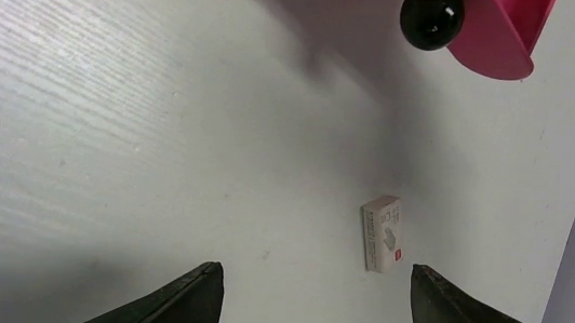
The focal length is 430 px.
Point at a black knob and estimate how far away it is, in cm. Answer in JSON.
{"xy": [432, 11], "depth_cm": 19.1}
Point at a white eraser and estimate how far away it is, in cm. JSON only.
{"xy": [383, 224], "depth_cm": 31.7}
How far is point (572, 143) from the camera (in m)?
0.65
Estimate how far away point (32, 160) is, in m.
0.17
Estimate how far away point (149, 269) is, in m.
0.21
